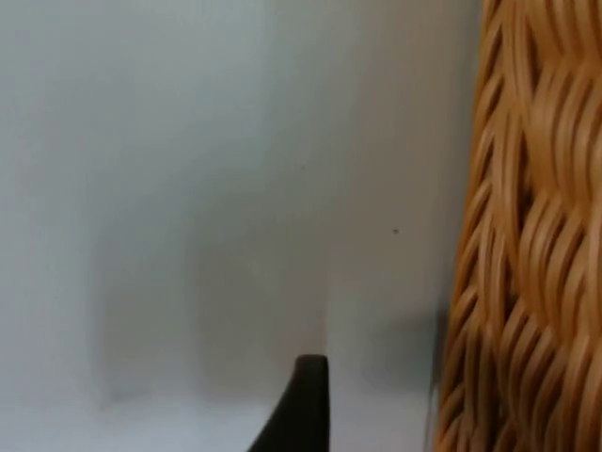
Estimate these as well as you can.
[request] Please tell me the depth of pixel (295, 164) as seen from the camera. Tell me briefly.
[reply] The range from the camera to pixel (295, 164) is 4.6 in.
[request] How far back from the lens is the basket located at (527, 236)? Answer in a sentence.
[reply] The distance between the lens and the basket located at (527, 236) is 4.2 in.
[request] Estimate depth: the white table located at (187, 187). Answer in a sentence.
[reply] The camera sees the white table located at (187, 187) at a depth of 4.3 in.
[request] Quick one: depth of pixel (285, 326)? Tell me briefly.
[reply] Looking through the camera, pixel (285, 326) is about 5.0 in away.
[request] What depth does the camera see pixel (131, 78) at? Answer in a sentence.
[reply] The estimated depth of pixel (131, 78) from the camera is 4.0 in.
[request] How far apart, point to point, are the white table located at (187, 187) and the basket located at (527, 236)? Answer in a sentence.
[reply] The actual distance between the white table located at (187, 187) and the basket located at (527, 236) is close to 2.5 in.
